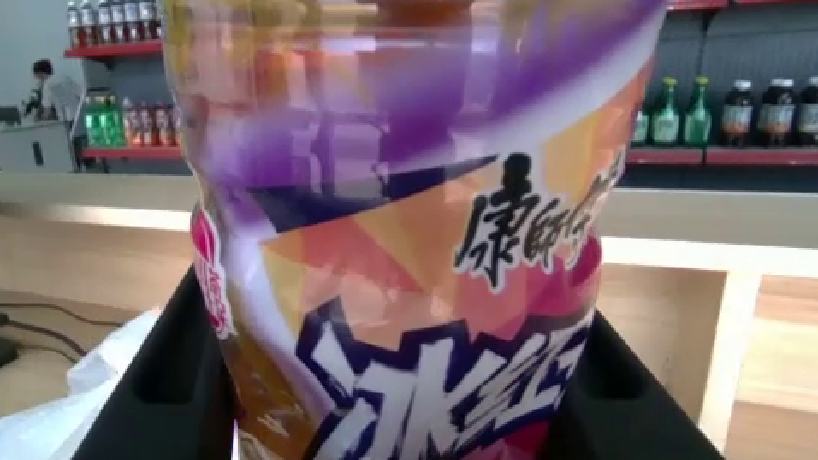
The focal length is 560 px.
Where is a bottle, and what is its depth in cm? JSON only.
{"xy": [815, 108], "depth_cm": 149.0}
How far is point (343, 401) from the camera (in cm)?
7.4
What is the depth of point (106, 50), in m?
2.08
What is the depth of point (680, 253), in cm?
33.0
